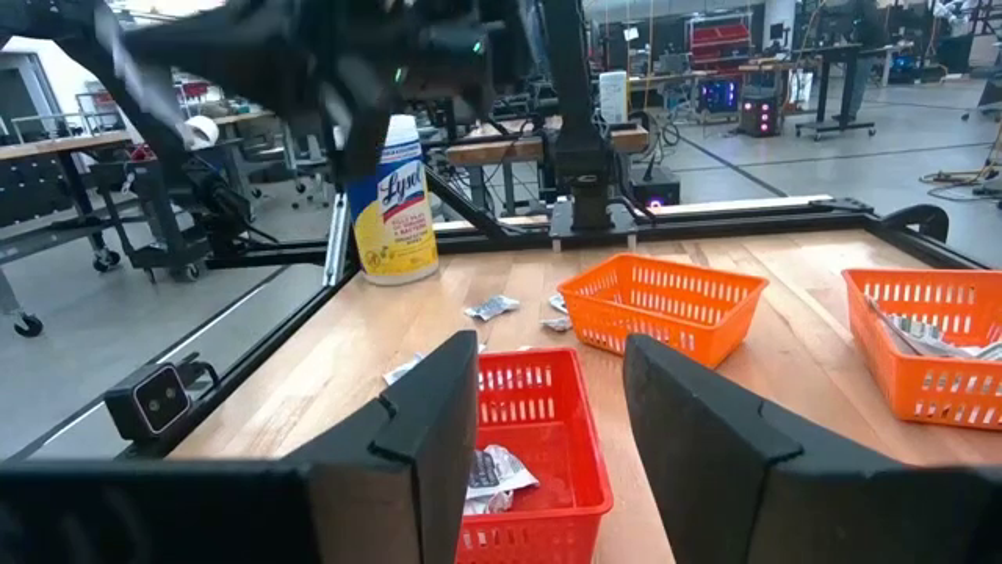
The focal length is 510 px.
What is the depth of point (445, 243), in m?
0.855
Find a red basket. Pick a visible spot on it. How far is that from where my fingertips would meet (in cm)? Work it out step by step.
Where the fingertips would meet: at (550, 370), depth: about 10.9 cm
Red basket: at (686, 304), depth: about 54.4 cm
Ahead = object depth - fingertip depth = 54.4 - 10.9 = 43.5 cm
Right of the fingertips: about 18.8 cm
Down from the fingertips: about 0.4 cm
Straight-line distance = sqrt(ahead^2 + right^2 + down^2) = sqrt(43.5^2 + 18.8^2 + 0.4^2) = 47.4 cm
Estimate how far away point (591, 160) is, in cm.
68.9
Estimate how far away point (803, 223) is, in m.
0.805
